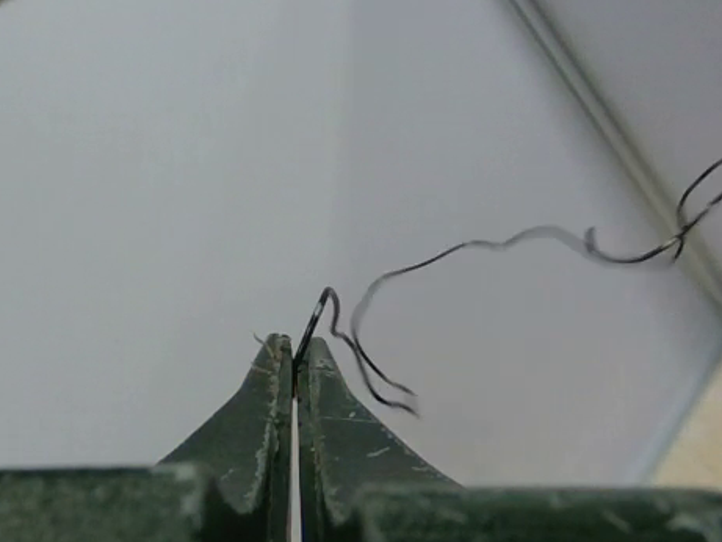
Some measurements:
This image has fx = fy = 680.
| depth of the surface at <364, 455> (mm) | 83 |
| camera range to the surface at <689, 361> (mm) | 1045 |
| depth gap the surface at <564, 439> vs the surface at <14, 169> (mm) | 308 |
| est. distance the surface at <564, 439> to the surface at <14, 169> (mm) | 741 |
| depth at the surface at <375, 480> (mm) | 75 |
